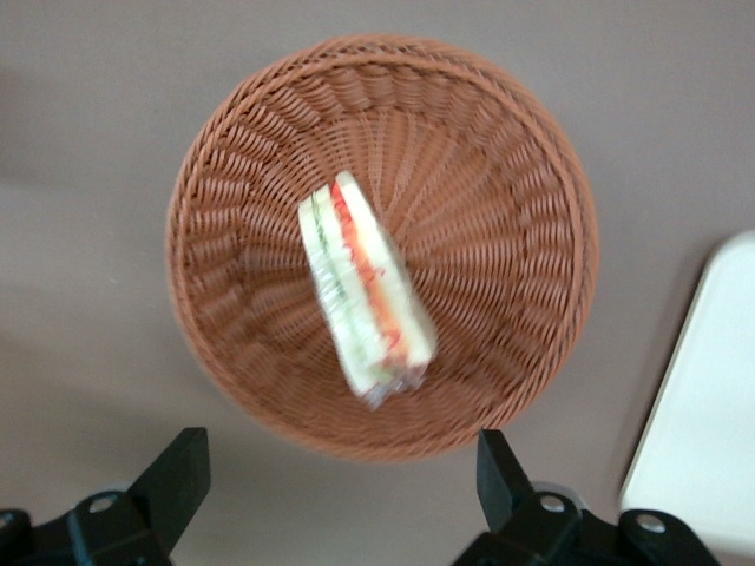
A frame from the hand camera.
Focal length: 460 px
If the cream tray near (x=708, y=413) were shoved to the left across the picture, would it head toward the middle or the edge?
the middle
Would the sandwich slide through a gap that the round reddish-brown basket near (x=237, y=155) only barely fits through?
yes
After a quarter turn to the left, which edge would the round reddish-brown basket near (x=237, y=155) be closer to, the top or bottom?
bottom
A case fits the round reddish-brown basket near (x=237, y=155) snugly. Would there be room to spare if the sandwich were put in it instead?
yes
With pixel columns counted from the left edge, is the centre column minus the cream tray near (x=708, y=413)'s column negative or positive?
negative
